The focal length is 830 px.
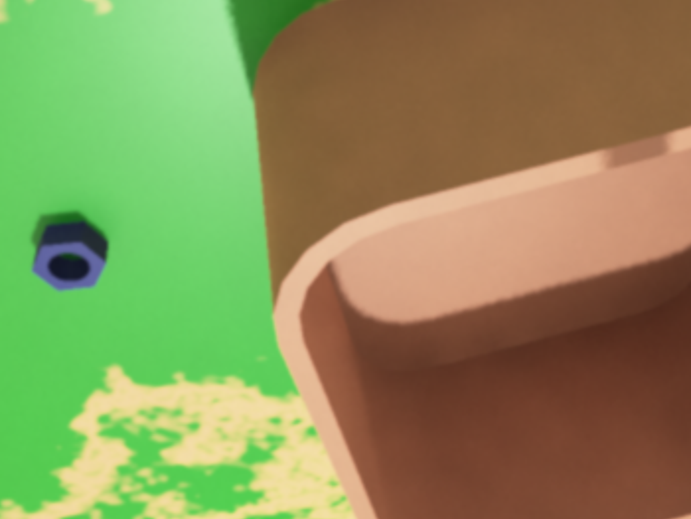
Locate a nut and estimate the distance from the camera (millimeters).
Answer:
(70, 267), 226 millimeters

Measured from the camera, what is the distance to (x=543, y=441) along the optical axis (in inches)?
9.80

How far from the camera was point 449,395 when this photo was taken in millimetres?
268

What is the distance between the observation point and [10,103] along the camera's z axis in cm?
19.4

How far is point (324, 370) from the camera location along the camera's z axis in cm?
17.4

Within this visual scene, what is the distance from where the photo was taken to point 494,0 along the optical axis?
0.559 ft

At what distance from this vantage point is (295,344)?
0.503 ft

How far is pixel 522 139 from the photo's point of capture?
0.451 ft

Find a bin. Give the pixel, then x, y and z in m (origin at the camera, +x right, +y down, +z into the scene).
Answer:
(591,287), at (0.078, 0.009, 0.260)

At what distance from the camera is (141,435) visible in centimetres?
28.5

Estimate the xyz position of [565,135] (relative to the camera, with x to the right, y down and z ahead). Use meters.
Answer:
(0.037, -0.021, 0.136)
